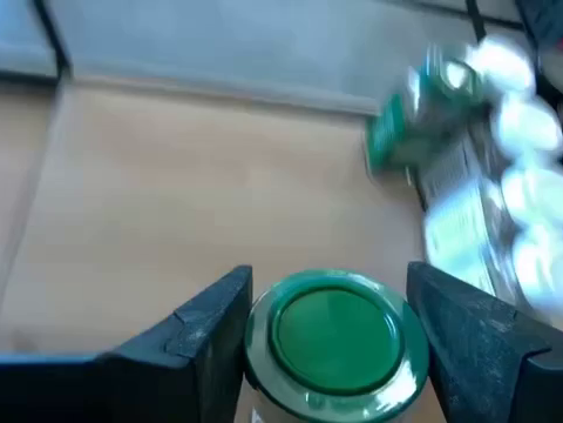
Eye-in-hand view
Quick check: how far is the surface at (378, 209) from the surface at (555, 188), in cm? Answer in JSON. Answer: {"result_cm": 12.6}
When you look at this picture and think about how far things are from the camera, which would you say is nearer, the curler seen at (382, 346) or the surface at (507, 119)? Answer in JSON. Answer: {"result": null}
